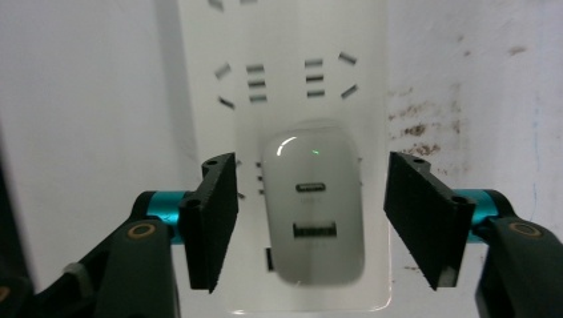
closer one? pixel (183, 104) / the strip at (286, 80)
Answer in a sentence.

Weighing pixel (183, 104) against the strip at (286, 80) for camera distance, the nearer is the strip at (286, 80).

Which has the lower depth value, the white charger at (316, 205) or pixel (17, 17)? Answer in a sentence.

In this photo, of the white charger at (316, 205) and pixel (17, 17), the one closer to the camera is the white charger at (316, 205).

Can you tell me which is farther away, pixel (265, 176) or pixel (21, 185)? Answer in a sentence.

Between pixel (265, 176) and pixel (21, 185), the greater distance from the camera belongs to pixel (21, 185).

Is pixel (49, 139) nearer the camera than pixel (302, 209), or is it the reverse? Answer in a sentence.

Comparing how far pixel (49, 139) and pixel (302, 209) are from the camera, the nearer is pixel (302, 209).

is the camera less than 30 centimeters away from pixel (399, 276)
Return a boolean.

True

